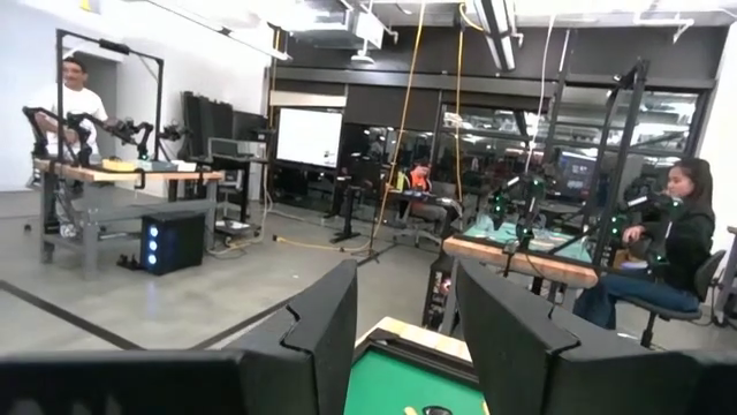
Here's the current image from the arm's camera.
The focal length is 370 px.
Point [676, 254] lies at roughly 1.93 metres from the camera.
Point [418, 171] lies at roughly 4.50 metres from the camera.
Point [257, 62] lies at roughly 5.38 metres from the camera.
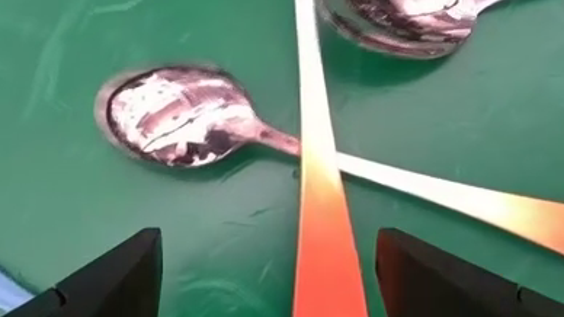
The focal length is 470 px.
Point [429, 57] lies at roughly 0.14 metres from the camera.
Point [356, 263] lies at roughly 0.12 metres from the camera.
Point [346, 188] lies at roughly 0.14 metres from the camera.
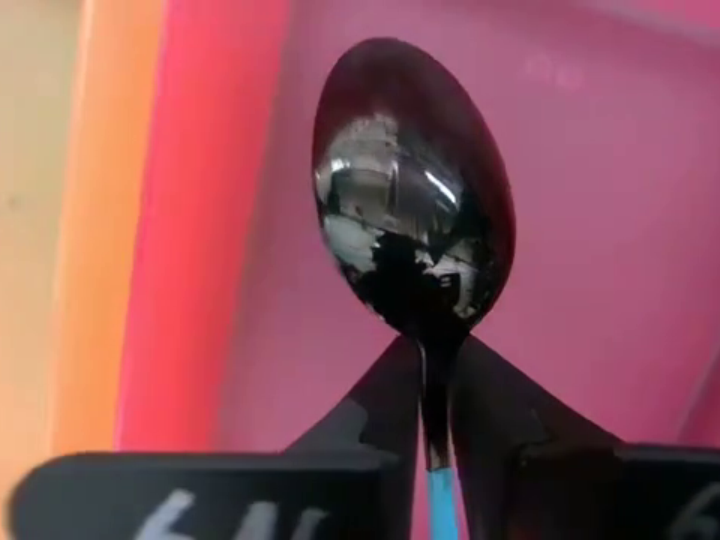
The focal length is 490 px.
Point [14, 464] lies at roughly 0.19 metres from the camera.
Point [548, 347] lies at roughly 0.17 metres from the camera.
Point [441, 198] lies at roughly 0.09 metres from the camera.
